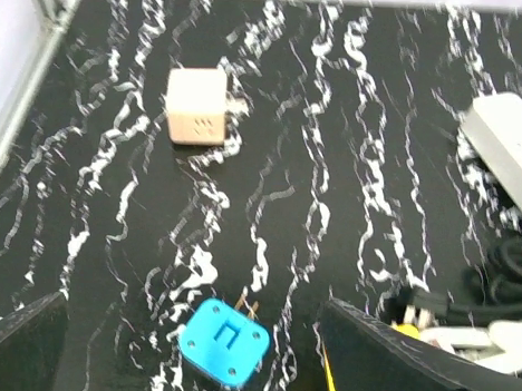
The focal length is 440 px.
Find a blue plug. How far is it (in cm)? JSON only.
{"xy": [225, 344], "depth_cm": 35.2}
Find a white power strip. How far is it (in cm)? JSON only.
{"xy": [508, 135], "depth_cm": 40.9}
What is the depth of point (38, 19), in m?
0.612
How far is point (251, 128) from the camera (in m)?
0.478
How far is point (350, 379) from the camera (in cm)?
12.0
